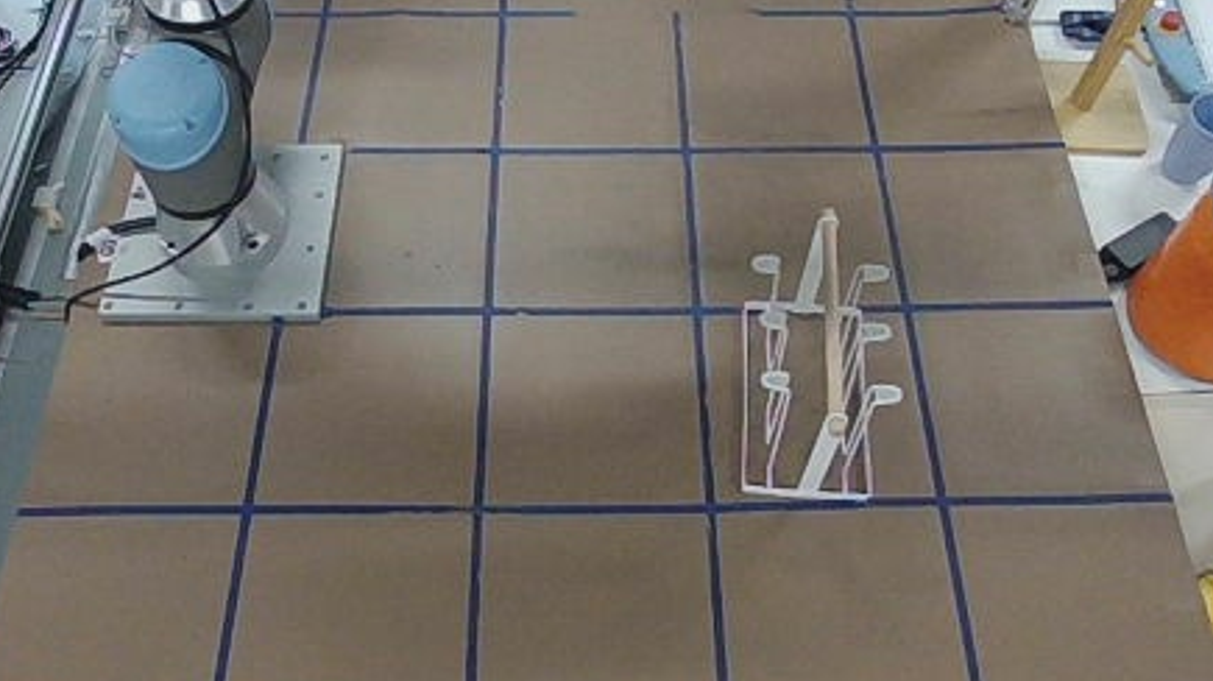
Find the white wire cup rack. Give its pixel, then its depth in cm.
(804, 392), 111.9 cm
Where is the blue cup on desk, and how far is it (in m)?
(1211, 129), 1.301 m
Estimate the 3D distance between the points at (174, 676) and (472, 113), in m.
0.75
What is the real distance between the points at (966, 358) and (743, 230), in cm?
29.4
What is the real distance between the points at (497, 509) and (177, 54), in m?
0.57
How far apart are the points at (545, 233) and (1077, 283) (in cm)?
62.2
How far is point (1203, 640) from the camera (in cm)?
99.2
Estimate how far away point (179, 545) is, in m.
1.04
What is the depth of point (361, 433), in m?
1.10
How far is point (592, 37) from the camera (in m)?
1.40
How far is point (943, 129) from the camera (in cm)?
130.7
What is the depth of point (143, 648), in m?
0.99
